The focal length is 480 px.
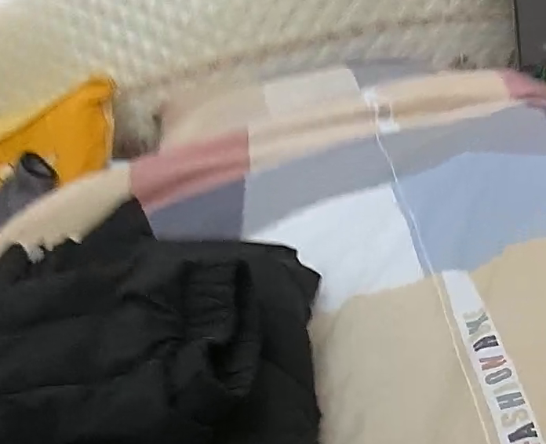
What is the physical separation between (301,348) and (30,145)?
92.1cm

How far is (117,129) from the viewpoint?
1107mm

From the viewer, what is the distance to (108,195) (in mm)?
706

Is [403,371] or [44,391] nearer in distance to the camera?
[44,391]

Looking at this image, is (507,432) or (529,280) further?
(529,280)

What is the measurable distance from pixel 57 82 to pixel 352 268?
3.120ft

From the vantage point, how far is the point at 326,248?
470mm

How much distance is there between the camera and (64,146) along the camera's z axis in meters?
0.942

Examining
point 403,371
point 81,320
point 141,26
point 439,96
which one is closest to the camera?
point 81,320

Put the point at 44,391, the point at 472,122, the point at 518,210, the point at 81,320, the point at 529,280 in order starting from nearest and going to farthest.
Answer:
1. the point at 44,391
2. the point at 81,320
3. the point at 529,280
4. the point at 518,210
5. the point at 472,122

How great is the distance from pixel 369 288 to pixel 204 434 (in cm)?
23.6

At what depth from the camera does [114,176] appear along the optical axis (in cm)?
72.4

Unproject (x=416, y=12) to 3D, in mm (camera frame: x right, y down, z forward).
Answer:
(316, -509, 1034)

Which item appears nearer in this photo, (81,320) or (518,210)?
(81,320)

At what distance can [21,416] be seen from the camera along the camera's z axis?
22.1cm

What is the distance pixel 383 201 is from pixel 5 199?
0.739m

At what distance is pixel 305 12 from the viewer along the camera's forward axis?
103.4 centimetres

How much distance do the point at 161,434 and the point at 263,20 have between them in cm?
100.6

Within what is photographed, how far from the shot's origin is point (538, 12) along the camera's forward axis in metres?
1.041

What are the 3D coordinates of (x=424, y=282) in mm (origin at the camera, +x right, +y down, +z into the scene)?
(131, 50, 401)

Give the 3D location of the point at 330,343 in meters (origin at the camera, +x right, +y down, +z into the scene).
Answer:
(0.044, 0.093, 0.360)

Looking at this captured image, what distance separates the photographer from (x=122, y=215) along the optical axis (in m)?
0.508

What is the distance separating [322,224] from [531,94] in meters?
0.516
